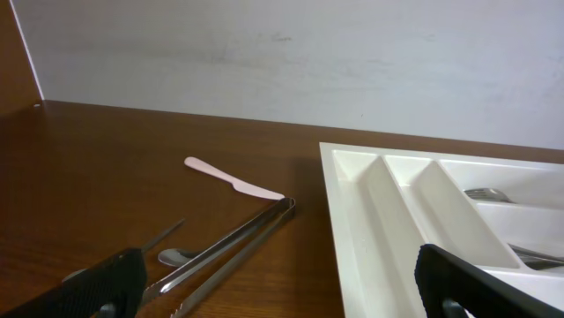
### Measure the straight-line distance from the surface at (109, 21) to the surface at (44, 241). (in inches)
About 17.8 inches

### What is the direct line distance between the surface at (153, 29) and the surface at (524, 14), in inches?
About 27.2 inches

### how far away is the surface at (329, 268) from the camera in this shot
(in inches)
About 11.7 inches

